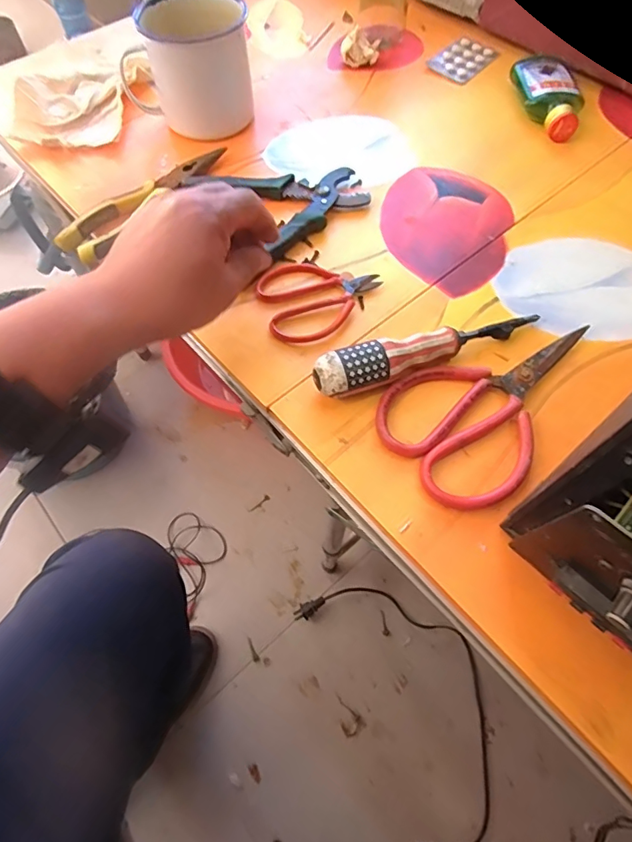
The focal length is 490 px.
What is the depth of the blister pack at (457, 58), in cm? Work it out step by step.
Opposite edges: (426, 64), (497, 54)
Physical span ≈ 8.7 cm
Span in the image = sqrt((497 - 426)^2 + (64 - 54)^2) = 72 px
Depth = focal length * physical span / span in the image = 490 * 8.7 / 72 = 59.2 cm
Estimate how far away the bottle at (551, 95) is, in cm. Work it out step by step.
Opposite edges: (529, 56), (567, 141)
Physical span ≈ 10.0 cm
Span in the image = sqrt((567 - 529)^2 + (141 - 56)^2) = 93 px
Depth = focal length * physical span / span in the image = 490 * 10.0 / 93 = 52.7 cm
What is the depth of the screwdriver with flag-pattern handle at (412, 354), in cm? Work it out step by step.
Opposite edges: (313, 382), (535, 314)
Physical span ≈ 17.5 cm
Span in the image = sqrt((535 - 313)^2 + (382 - 314)^2) = 232 px
Depth = focal length * physical span / span in the image = 490 * 17.5 / 232 = 37.0 cm
